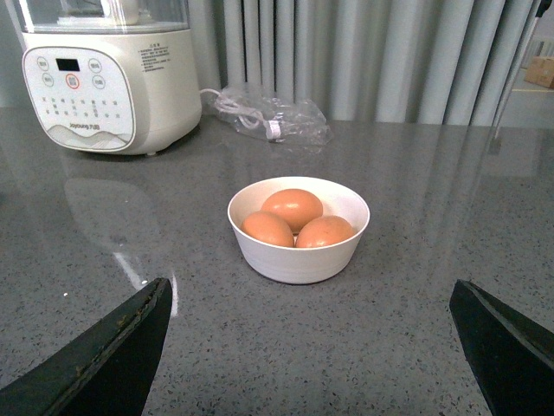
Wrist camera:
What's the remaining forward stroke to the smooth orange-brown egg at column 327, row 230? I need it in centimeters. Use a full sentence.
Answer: In the pointing direction, the distance still to close between the jaws and the smooth orange-brown egg at column 327, row 230 is 15 cm.
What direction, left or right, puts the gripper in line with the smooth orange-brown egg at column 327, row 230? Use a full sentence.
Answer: To bring the tool in line with the smooth orange-brown egg at column 327, row 230, nudge it right.
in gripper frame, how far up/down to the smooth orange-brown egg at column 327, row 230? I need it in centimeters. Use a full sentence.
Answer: For the arm to point straight at the smooth orange-brown egg at column 327, row 230, its up/down shift in the gripper frame is 8 cm down.
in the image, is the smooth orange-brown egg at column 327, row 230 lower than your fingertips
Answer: No.
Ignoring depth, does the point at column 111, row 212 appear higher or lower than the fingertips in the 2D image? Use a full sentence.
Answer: In the 2D image, the point at column 111, row 212 appears higher than the fingertips.
